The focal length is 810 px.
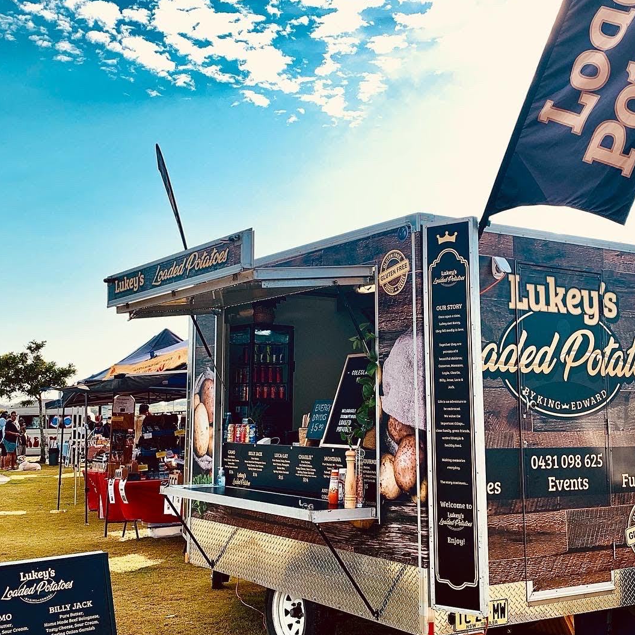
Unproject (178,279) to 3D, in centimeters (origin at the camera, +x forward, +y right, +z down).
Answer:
(581, -100, -27)

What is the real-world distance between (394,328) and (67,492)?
51.9 feet

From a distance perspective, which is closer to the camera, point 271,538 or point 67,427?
point 271,538

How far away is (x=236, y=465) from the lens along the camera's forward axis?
6.61 metres

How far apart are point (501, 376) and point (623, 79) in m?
1.79

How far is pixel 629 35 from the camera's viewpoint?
4.47m

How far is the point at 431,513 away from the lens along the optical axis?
4479mm

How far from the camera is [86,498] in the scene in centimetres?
1315

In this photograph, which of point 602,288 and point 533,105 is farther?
point 602,288

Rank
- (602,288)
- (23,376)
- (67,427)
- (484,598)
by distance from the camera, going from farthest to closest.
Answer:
1. (23,376)
2. (67,427)
3. (602,288)
4. (484,598)

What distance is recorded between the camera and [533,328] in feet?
15.7

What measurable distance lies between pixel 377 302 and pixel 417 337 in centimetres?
46

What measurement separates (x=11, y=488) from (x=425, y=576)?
55.2 ft

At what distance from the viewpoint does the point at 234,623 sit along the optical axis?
22.3 feet

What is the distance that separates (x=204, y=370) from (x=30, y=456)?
1053 inches

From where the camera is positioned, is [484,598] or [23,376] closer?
[484,598]

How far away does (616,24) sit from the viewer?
175 inches

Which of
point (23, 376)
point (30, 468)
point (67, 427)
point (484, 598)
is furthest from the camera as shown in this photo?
point (23, 376)

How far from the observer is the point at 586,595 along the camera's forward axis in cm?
487

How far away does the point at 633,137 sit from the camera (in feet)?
14.8

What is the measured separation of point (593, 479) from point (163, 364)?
10046mm

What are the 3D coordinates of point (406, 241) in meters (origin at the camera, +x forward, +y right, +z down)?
(4.75, 0.52, -0.45)

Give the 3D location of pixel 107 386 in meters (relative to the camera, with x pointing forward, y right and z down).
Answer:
(12.63, -3.28, 1.08)
